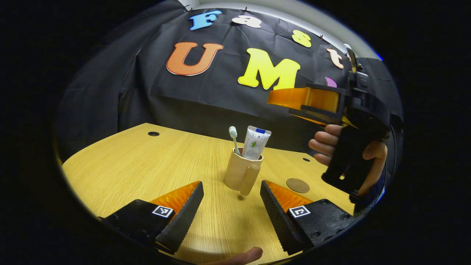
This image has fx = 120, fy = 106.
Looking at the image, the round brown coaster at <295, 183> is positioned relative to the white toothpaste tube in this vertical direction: down.
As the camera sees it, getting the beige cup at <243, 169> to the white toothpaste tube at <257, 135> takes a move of 26 mm right, 78 mm up and 13 mm back.
